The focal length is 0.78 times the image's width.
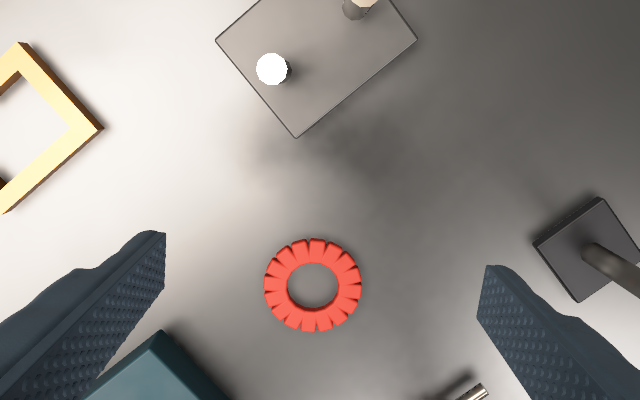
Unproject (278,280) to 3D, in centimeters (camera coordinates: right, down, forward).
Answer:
(-2.9, 5.7, 35.5)

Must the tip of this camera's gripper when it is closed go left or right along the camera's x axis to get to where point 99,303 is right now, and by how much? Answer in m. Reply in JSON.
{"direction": "left", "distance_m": 0.063}

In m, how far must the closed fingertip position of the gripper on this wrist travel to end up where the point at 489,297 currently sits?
0.07

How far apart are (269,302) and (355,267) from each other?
0.217 ft

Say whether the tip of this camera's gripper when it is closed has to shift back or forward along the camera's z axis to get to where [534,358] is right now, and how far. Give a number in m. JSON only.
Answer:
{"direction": "back", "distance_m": 0.051}

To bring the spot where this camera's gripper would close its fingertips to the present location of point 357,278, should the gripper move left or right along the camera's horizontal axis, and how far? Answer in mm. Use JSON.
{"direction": "right", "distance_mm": 25}

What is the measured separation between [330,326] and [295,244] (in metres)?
0.07

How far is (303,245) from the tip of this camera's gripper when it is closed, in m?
0.14

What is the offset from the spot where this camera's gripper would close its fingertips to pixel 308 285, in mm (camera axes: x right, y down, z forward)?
(-10, 31, 159)

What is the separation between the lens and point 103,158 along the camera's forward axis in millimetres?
342

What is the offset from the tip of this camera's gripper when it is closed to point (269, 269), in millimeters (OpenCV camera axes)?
(-37, 18, 147)

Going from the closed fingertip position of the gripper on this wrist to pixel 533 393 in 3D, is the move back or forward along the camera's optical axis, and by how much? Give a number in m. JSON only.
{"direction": "back", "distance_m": 0.053}

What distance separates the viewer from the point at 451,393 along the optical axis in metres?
0.39

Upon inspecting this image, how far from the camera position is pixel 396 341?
377 millimetres

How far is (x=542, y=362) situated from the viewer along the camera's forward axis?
0.492ft

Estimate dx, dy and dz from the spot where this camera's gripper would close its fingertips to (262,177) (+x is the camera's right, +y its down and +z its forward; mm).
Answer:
(-41, -46, 140)

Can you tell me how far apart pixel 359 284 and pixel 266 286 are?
0.216ft

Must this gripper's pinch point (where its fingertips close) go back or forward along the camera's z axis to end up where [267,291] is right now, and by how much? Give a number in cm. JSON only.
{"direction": "forward", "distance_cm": 15.4}

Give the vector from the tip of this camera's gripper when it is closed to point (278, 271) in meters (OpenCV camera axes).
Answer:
(-0.031, 0.019, 0.148)

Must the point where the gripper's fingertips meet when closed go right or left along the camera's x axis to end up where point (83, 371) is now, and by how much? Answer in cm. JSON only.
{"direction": "left", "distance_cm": 6.3}
